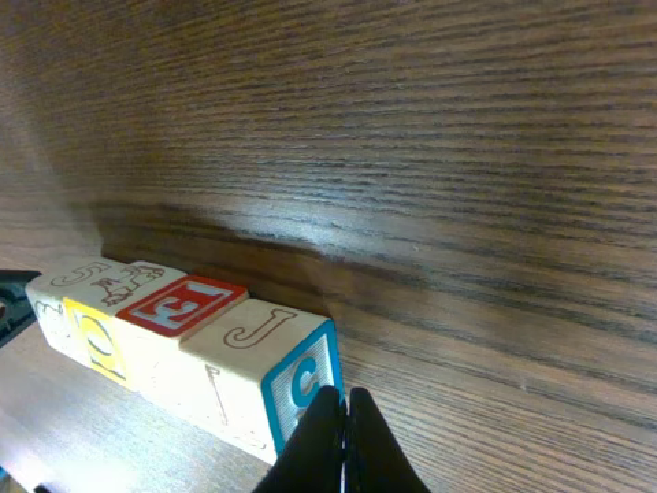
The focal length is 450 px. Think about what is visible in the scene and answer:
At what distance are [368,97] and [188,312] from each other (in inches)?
3.03

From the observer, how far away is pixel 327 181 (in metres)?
0.107

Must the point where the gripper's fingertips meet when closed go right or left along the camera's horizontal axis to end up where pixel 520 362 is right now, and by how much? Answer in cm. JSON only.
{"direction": "right", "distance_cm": 3.9}

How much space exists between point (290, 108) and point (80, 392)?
0.269m

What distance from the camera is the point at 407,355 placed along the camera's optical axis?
11.3cm

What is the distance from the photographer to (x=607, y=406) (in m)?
0.087

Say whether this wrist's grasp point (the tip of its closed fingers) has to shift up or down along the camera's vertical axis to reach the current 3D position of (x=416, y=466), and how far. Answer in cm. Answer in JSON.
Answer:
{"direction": "down", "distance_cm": 2.9}

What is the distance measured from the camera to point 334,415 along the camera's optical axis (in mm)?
79

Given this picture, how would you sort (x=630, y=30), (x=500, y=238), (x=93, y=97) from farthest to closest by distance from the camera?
(x=93, y=97) > (x=500, y=238) > (x=630, y=30)

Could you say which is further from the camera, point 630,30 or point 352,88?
point 352,88

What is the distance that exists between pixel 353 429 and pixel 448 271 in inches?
1.61

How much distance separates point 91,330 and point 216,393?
5.9 cm

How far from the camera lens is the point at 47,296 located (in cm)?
15.5

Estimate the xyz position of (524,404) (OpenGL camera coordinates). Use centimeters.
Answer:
(4.4, -3.5, -9.8)

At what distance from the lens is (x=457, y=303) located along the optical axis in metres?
0.098

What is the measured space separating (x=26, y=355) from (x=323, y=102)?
341mm

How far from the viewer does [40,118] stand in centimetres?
18.1

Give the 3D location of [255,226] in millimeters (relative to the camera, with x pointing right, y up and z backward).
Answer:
(-21, 6, -129)

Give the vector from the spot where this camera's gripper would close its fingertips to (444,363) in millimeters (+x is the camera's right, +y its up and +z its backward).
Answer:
(26, 6, -12)

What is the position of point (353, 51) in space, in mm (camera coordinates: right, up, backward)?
(5, 40, -91)

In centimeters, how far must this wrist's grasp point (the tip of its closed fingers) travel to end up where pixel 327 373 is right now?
2.5

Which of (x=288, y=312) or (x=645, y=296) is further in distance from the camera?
(x=288, y=312)

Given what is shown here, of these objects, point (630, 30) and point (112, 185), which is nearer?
point (630, 30)

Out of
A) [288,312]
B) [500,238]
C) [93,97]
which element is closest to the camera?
[500,238]

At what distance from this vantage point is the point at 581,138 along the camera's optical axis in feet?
0.238

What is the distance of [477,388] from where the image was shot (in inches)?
4.09

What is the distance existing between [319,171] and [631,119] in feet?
0.210
